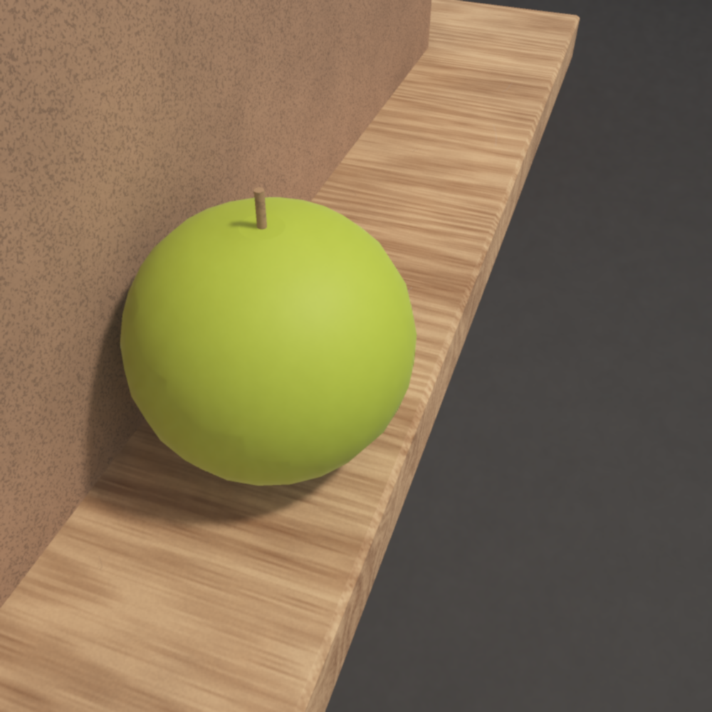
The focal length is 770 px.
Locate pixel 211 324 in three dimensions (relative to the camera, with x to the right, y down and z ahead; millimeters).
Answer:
(-33, -7, 177)

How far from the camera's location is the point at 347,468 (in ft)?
0.750

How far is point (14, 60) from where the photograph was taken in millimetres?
156

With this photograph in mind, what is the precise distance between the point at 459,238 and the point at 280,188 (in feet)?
0.249

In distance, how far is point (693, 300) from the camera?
143.4 centimetres

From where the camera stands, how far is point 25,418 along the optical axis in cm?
18.6

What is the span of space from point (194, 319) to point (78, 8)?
7.2cm

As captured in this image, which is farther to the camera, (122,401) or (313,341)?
(122,401)

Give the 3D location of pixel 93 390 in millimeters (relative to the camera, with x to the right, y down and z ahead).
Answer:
(-72, 9, 211)

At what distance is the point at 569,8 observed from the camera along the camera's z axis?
260.5 centimetres

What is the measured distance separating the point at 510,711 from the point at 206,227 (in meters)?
0.833

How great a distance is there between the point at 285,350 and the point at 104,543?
80 millimetres

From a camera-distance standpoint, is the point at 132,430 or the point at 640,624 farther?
the point at 640,624

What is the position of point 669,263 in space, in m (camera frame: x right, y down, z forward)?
(0.615, -0.182, 1.520)

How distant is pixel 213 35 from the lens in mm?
228

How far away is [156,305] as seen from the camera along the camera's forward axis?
185 mm

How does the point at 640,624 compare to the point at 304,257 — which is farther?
the point at 640,624

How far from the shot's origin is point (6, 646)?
0.614ft

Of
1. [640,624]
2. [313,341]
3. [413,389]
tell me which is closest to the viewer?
[313,341]

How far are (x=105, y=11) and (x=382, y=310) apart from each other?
0.095 meters

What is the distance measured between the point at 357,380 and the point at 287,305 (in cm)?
2.5

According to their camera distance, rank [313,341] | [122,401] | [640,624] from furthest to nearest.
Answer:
1. [640,624]
2. [122,401]
3. [313,341]

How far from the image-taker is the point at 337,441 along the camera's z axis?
191 mm
